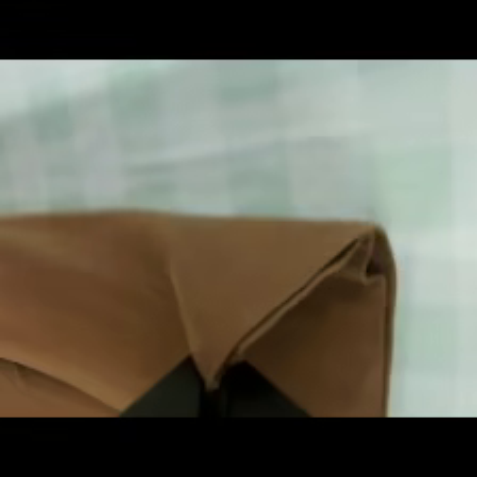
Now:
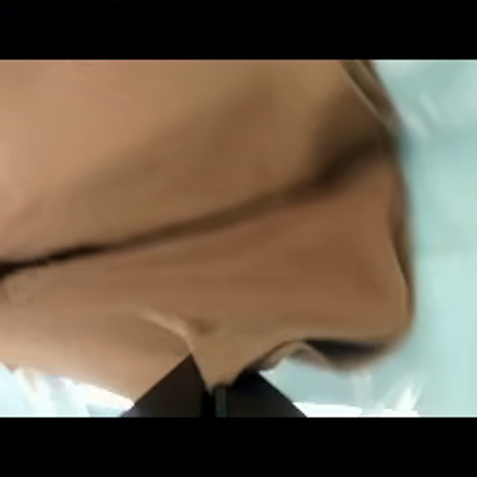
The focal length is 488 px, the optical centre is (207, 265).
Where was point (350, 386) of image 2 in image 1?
out of view
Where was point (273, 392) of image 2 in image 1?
on the gripper
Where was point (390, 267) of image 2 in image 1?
out of view
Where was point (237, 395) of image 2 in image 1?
on the gripper
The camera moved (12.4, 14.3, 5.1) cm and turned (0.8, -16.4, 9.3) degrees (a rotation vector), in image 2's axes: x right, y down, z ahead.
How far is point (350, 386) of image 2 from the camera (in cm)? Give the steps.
In image 1: out of view, so can't triangulate
Estimated depth ≈ 25.2 cm
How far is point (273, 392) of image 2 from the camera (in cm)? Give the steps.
In image 1: it moves with the camera, so can't triangulate
Estimated depth ≈ 14.8 cm
